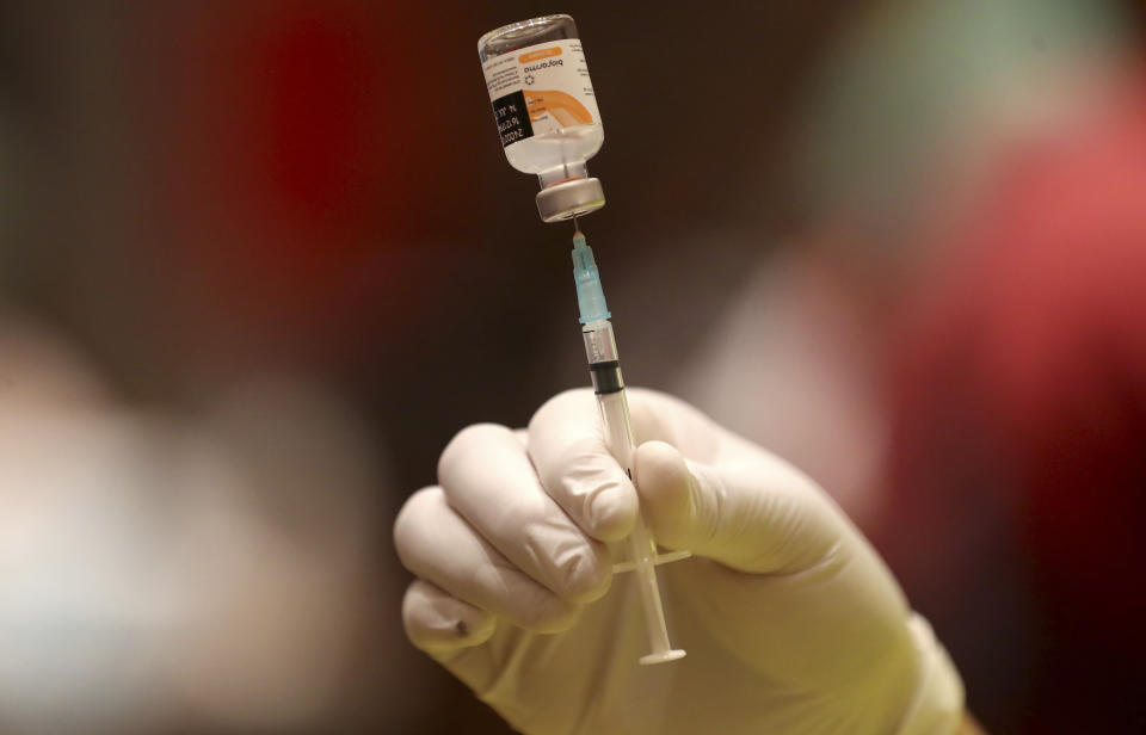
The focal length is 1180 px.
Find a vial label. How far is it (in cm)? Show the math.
Location: (541, 90)
Endpoints: (493, 104), (587, 78)
Span in pixels = √((587 − 493)² + (104 − 78)²) = 98 px
Real span ≈ 1.8 cm
Distance from the camera = focal length × real span / span in pixels = 1180 × 1.8 / 98 = 21.7 cm
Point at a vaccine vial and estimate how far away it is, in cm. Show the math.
Location: (547, 110)
Endpoints: (521, 22), (575, 215)
Span in pixels = √((575 − 521)² + (215 − 22)²) = 200 px
Real span ≈ 3.8 cm
Distance from the camera = focal length × real span / span in pixels = 1180 × 3.8 / 200 = 22.4 cm
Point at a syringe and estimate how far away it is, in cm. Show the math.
Location: (620, 443)
Endpoints: (577, 232), (663, 661)
Span in pixels = √((663 − 577)² + (661 − 232)²) = 438 px
Real span ≈ 8.8 cm
Distance from the camera = focal length × real span / span in pixels = 1180 × 8.8 / 438 = 23.7 cm
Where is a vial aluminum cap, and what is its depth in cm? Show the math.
Location: (570, 199)
Endpoints: (537, 208), (604, 191)
Span in pixels = √((604 − 537)² + (208 − 191)²) = 69 px
Real span ≈ 1.3 cm
Distance from the camera = focal length × real span / span in pixels = 1180 × 1.3 / 69 = 22.2 cm
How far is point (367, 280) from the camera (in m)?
0.313
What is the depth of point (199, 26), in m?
0.299
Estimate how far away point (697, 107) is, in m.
0.330
